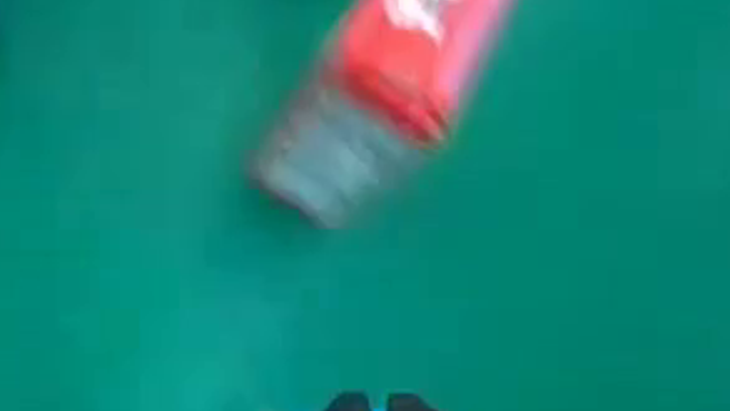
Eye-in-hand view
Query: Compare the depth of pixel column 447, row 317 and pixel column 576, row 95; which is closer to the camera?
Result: pixel column 447, row 317
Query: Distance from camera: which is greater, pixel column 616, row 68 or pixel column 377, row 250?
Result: pixel column 616, row 68
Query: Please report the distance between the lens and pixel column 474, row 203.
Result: 394 millimetres
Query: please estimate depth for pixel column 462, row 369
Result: 369 millimetres
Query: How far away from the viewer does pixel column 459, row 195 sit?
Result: 392 millimetres
